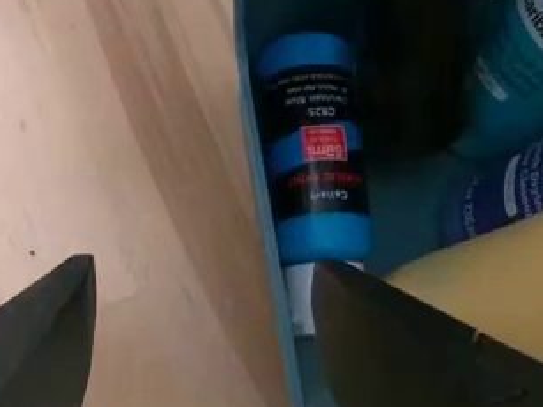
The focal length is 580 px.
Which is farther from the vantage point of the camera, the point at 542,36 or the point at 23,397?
the point at 542,36

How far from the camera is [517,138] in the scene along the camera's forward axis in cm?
19.9

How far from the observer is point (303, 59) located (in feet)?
0.622

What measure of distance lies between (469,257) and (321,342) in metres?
0.066

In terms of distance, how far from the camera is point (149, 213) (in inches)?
8.14

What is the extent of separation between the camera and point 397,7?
15.6 centimetres

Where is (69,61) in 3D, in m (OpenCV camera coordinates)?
(-0.079, -0.056, 0.216)

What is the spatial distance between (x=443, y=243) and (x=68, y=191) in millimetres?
137

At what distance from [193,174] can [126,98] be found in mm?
40

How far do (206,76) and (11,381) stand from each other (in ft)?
0.603

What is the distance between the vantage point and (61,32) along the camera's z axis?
0.218 m

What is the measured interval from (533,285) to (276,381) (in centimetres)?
9.9

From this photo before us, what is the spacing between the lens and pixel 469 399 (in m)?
0.066

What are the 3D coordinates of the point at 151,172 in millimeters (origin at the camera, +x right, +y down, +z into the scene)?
(-45, -12, 211)

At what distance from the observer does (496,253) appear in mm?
144

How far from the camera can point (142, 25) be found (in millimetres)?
226

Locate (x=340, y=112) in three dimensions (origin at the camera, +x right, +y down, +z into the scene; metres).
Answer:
(0.021, -0.029, 0.191)

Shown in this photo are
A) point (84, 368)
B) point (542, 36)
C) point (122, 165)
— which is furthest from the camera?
point (122, 165)

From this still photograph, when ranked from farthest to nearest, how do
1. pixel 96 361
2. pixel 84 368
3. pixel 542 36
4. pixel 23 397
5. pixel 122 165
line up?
1. pixel 122 165
2. pixel 96 361
3. pixel 542 36
4. pixel 84 368
5. pixel 23 397

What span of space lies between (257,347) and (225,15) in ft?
0.434

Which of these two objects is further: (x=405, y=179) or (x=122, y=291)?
(x=405, y=179)

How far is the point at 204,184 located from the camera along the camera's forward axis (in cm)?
21.4

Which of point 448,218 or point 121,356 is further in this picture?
point 448,218
